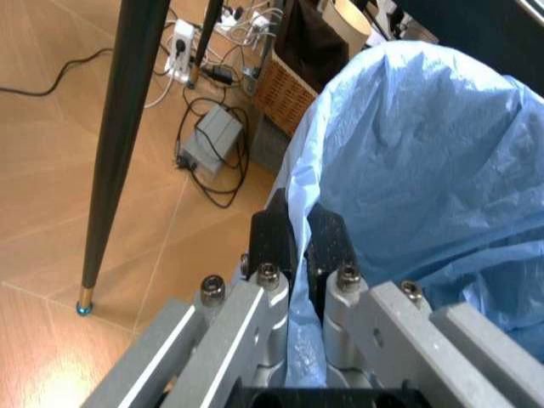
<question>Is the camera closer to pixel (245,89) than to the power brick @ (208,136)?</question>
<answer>no</answer>
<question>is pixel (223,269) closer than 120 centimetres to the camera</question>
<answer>yes</answer>
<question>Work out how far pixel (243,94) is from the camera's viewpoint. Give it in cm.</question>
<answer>approximately 132.7 centimetres</answer>
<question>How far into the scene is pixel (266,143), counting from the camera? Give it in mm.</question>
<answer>approximately 1140 millimetres</answer>
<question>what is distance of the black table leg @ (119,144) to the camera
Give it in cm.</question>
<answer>approximately 40.4 centimetres</answer>
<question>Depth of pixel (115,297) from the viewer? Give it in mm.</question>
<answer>approximately 719 millimetres</answer>
